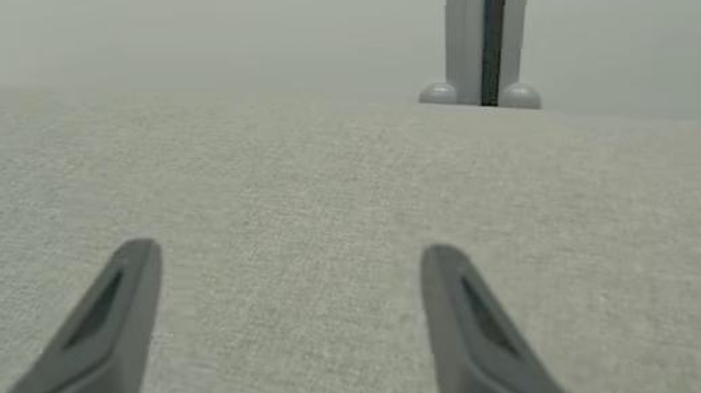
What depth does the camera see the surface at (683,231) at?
Roughly 26.0 cm from the viewpoint.
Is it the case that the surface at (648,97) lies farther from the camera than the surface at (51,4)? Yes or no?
no
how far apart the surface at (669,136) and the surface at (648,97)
The distance is about 32.6 cm.
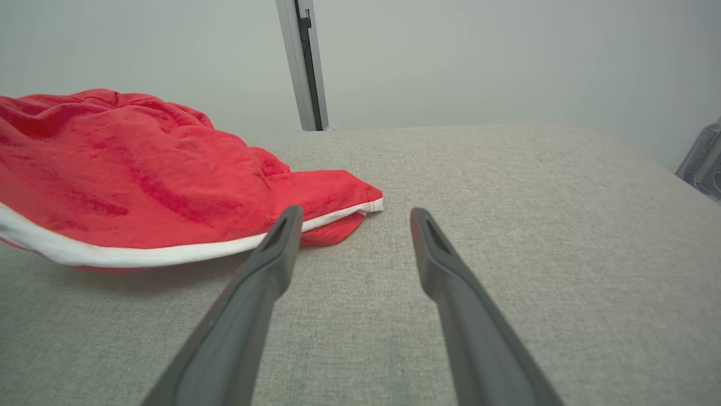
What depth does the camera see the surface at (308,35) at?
Roughly 59.1 cm from the viewpoint.
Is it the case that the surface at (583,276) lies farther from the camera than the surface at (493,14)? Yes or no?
no
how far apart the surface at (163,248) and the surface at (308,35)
The distance is about 57.4 cm.
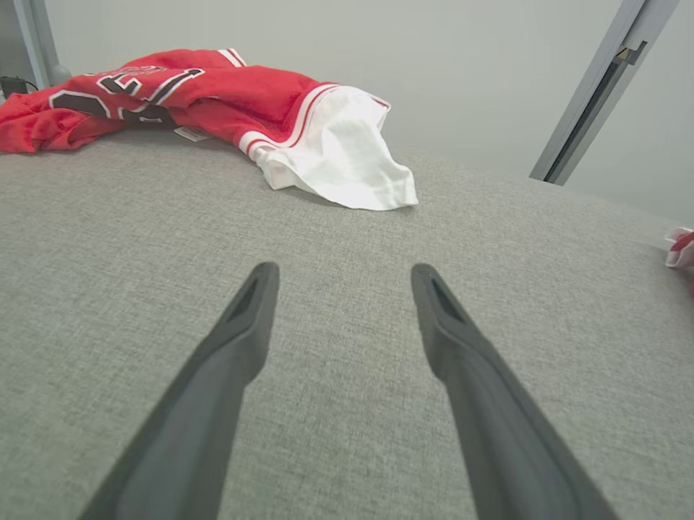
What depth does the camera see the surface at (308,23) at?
Roughly 58.2 cm from the viewpoint.
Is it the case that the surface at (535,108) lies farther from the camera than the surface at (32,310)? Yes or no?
yes
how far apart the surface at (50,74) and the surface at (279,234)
The distance is about 88.5 cm.
